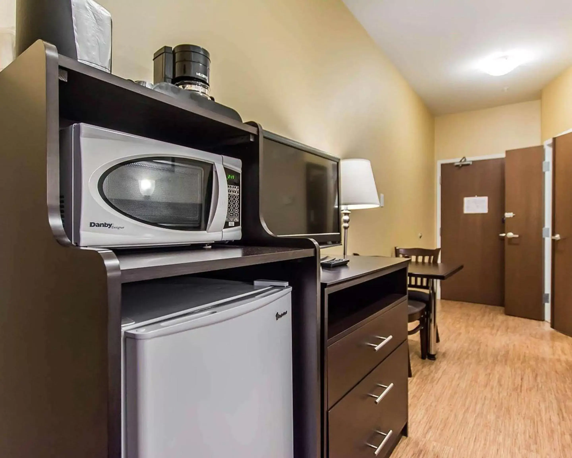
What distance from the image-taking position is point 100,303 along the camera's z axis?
0.50 meters

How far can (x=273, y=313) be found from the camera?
86cm

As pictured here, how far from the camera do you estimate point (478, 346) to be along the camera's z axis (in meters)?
3.09

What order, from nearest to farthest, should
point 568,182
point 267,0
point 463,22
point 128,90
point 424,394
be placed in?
1. point 128,90
2. point 267,0
3. point 424,394
4. point 463,22
5. point 568,182

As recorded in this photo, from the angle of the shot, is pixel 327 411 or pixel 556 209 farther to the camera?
pixel 556 209

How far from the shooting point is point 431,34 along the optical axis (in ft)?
9.55

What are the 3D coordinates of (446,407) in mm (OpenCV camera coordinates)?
(952, 1057, 2080)

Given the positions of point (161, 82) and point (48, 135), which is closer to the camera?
point (48, 135)

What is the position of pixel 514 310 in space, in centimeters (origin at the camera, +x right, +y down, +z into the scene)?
(265, 95, 408)

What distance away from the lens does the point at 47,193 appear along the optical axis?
1.86 feet

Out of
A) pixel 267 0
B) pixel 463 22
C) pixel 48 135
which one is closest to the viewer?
pixel 48 135

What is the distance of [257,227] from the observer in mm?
1096

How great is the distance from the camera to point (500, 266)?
454 cm

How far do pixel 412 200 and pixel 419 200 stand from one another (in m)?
0.33

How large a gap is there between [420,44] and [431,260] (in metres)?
1.91

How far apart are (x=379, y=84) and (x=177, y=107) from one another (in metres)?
2.75

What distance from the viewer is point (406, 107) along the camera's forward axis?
3.80m

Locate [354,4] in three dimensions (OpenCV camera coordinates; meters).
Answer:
(0.49, -1.60, 2.51)

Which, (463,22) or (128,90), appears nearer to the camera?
(128,90)

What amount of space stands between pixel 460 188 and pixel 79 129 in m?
5.03

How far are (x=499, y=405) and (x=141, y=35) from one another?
8.58 ft

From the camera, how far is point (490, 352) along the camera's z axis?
2.93 m

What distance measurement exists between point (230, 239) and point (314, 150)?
0.85 metres
